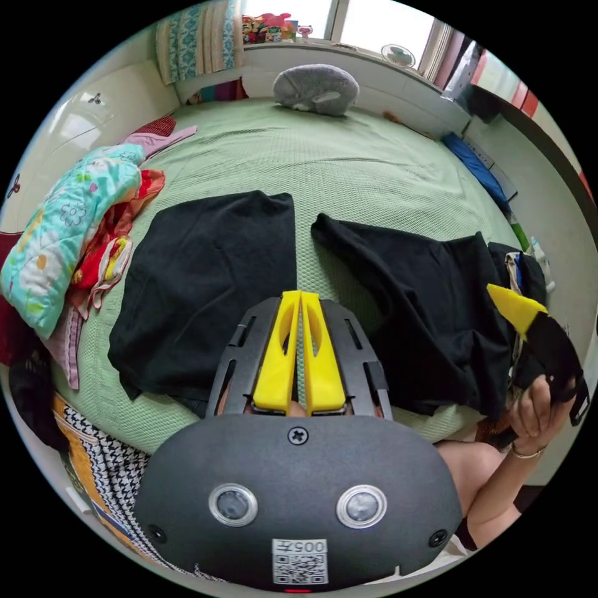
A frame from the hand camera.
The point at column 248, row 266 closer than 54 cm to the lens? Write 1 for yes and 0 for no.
1
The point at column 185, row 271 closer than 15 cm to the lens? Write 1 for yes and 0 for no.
0
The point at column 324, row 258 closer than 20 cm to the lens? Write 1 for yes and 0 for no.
0
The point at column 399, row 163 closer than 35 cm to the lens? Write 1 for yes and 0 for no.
0
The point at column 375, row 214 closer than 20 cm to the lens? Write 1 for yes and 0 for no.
0
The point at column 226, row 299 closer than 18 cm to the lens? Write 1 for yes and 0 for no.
0
